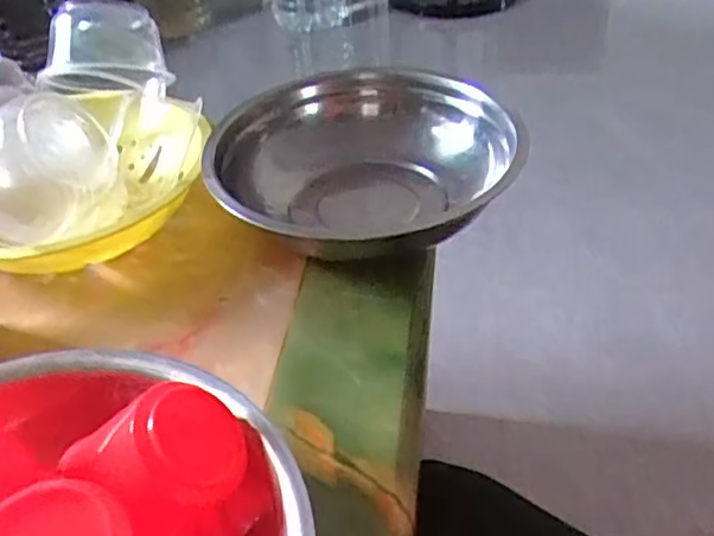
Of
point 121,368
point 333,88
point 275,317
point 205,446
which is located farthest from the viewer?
point 333,88

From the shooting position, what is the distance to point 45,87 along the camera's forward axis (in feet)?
2.09

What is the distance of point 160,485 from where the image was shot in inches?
12.96

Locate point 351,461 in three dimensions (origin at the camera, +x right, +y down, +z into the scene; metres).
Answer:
(-0.003, 0.119, 0.441)

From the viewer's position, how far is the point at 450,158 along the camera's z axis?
25.56 inches

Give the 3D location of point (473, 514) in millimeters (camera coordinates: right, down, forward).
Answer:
(82, 172, 504)

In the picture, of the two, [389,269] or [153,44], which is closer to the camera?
[389,269]

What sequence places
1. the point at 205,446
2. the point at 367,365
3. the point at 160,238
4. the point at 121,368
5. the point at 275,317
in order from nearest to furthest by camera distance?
the point at 205,446 < the point at 121,368 < the point at 367,365 < the point at 275,317 < the point at 160,238

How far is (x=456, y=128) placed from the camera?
2.128 ft

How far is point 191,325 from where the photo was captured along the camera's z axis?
53.2 cm

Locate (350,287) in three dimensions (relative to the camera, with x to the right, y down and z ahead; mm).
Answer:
(-5, 15, 558)

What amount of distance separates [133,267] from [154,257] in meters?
0.02

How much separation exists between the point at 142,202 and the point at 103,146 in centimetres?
8.9

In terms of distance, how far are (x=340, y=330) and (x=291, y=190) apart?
0.16 meters

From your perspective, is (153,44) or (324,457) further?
(153,44)

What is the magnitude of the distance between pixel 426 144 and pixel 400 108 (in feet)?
0.14

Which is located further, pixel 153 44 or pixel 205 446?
pixel 153 44

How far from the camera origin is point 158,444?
13.41 inches

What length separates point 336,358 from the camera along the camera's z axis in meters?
0.50

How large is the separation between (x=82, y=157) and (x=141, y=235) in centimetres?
8.1

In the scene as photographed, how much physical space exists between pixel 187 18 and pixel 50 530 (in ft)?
6.76

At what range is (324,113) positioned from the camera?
26.42 inches

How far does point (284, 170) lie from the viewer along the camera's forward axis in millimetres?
625
